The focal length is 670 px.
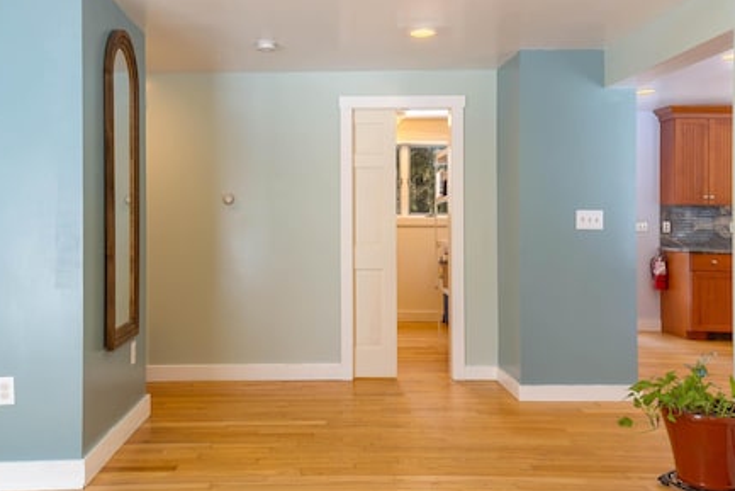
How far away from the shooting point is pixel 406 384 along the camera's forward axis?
4.74 metres

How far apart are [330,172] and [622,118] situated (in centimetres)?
194

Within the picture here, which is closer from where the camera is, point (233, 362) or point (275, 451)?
point (275, 451)

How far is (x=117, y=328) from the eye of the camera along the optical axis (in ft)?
10.5

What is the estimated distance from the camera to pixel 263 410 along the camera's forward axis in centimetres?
401

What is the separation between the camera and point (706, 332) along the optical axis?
21.3ft

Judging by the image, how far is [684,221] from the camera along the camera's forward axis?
6.84m

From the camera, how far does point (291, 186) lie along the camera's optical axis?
4.76 m

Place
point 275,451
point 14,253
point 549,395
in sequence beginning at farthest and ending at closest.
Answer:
point 549,395
point 275,451
point 14,253

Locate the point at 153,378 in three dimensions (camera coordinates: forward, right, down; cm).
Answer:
(471, -152, 94)

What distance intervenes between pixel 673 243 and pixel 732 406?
4371 mm

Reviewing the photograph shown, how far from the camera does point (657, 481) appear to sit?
9.89ft

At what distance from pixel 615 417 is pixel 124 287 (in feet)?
9.26

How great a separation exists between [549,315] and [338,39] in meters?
2.12

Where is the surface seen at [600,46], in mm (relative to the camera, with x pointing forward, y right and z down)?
(4222, 1425, -1222)

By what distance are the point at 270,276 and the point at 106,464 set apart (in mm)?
1938

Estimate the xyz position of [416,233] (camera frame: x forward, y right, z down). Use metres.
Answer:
(7.77, 0.56, -0.14)

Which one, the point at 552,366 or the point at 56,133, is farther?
the point at 552,366

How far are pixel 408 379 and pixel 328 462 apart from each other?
5.89 feet

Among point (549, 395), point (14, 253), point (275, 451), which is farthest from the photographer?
point (549, 395)

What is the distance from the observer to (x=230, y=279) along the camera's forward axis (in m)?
4.73

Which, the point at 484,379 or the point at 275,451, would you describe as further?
the point at 484,379

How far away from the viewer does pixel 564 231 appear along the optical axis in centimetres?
432
